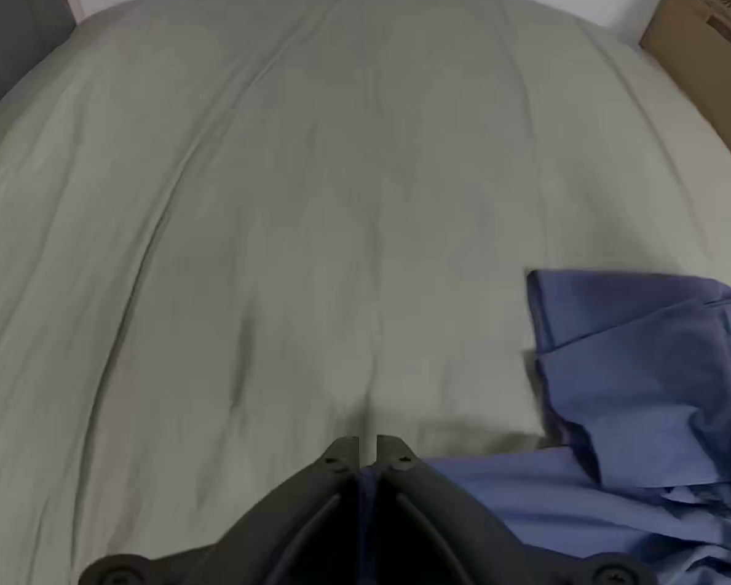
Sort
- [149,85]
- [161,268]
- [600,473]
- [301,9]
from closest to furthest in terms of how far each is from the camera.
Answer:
[600,473], [161,268], [149,85], [301,9]

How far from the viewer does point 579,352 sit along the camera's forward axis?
7.44 inches

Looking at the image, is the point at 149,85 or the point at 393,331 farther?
the point at 149,85

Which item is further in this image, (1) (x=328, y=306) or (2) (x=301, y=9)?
(2) (x=301, y=9)

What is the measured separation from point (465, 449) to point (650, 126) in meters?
0.51

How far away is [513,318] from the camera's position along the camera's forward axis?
0.20 meters

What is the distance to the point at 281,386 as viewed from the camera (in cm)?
17.7

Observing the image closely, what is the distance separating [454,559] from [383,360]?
0.442 ft

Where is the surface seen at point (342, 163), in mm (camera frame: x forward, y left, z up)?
(248, 17, 96)

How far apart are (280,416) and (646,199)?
0.38 meters

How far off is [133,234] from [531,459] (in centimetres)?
28.8

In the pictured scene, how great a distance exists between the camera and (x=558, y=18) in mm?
536

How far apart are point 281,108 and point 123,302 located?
0.21 m

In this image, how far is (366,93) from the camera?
29.3 cm

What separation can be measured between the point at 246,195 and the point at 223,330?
99mm

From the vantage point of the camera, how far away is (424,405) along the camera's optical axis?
178 millimetres

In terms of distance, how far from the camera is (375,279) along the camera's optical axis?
20.8cm

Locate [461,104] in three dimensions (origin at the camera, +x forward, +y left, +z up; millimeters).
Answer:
(297, -92, 180)

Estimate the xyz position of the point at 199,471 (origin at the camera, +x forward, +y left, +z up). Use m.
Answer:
(0.153, 0.086, -0.092)

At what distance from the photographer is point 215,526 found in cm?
14.1

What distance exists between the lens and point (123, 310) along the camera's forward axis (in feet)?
0.61

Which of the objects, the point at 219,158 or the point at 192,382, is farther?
the point at 219,158

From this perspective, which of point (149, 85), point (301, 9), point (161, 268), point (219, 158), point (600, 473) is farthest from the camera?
point (301, 9)
